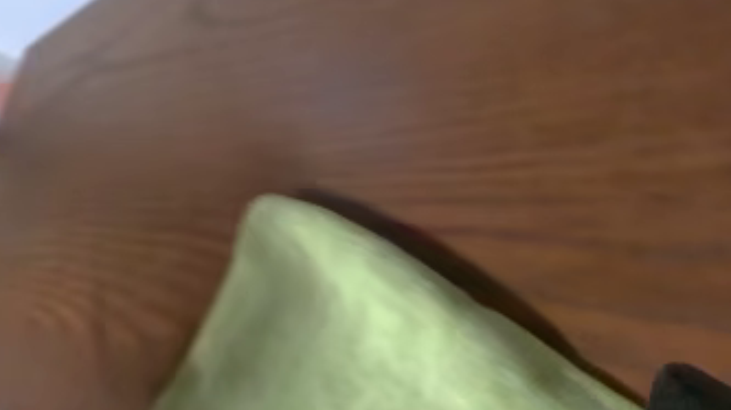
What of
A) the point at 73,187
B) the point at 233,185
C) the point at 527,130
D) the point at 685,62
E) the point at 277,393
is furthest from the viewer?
the point at 73,187

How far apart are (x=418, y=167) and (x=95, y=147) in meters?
0.381

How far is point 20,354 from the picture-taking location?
0.538 meters

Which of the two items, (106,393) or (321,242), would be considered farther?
(106,393)

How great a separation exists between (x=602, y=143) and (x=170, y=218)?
282mm

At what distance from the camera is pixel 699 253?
20.1cm

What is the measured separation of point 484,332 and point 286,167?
0.508ft

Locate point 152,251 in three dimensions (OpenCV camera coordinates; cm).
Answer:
(-13.3, 2.9, 43.7)

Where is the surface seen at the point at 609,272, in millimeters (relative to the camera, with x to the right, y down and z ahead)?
(72, 20, 218)

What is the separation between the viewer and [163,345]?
0.388 m

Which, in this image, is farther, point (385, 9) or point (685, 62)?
point (385, 9)

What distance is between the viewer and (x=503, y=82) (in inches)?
10.79

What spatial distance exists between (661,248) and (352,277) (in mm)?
125

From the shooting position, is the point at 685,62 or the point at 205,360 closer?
the point at 685,62

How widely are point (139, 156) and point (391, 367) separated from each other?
311mm

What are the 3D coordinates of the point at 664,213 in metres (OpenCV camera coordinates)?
(0.085, 0.002, 0.212)

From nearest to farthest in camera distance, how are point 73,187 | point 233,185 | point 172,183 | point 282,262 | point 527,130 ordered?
point 527,130 < point 282,262 < point 233,185 < point 172,183 < point 73,187

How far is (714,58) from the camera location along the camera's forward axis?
8.55 inches

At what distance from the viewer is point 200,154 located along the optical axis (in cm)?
43.4

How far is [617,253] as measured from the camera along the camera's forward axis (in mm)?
218

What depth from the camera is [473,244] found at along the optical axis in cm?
25.8

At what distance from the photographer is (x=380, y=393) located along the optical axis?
263 millimetres

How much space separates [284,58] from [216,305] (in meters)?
0.144
